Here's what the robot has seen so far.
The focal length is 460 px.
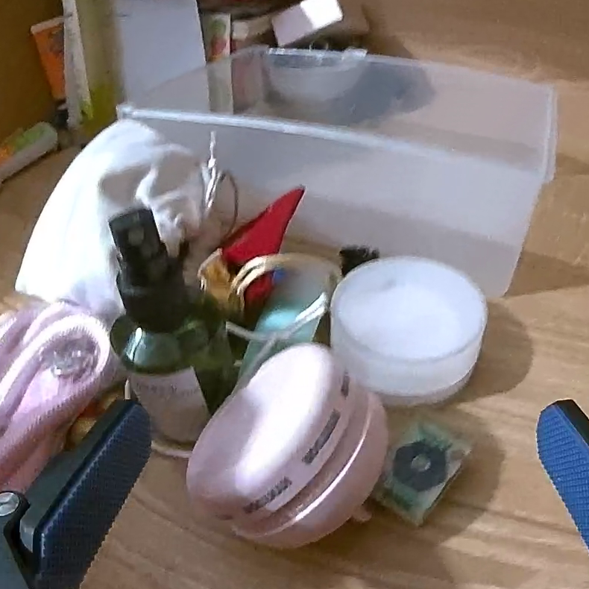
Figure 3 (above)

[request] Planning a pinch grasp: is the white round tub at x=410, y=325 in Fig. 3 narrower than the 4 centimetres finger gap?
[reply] No
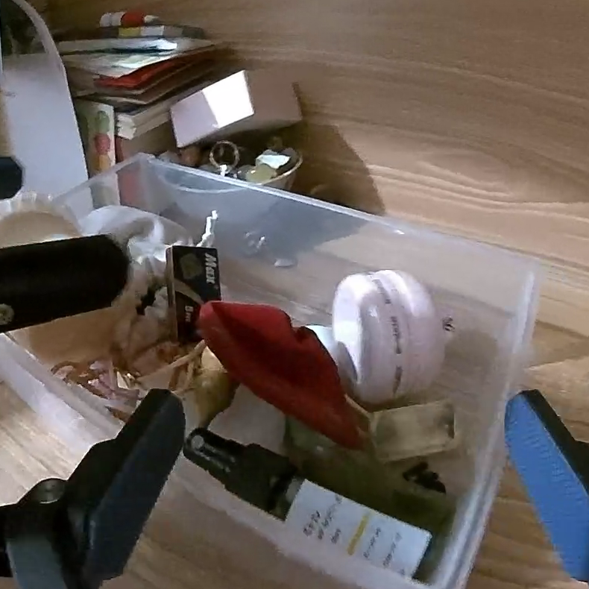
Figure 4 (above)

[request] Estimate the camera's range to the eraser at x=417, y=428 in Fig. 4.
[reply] Around 19.3 centimetres
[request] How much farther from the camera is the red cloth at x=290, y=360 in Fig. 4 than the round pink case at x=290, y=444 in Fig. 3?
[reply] 7.2 centimetres
